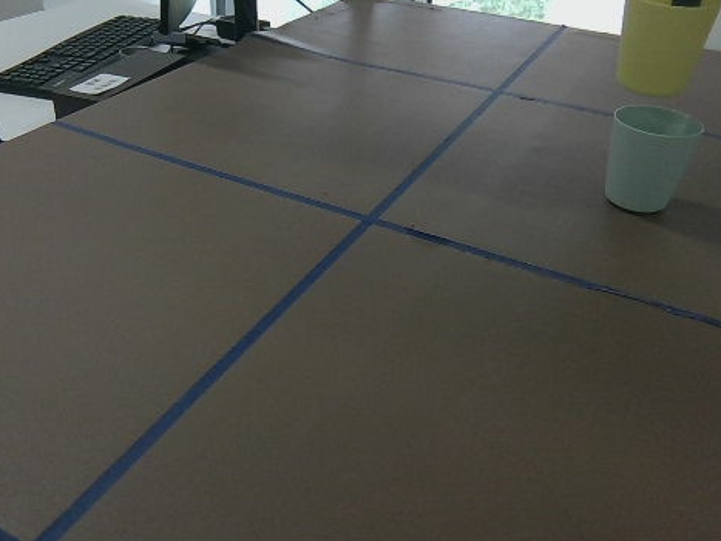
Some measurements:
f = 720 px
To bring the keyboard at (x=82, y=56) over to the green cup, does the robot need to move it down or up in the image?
Down

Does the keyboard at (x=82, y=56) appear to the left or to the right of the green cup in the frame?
Left

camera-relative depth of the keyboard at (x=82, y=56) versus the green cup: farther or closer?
Farther

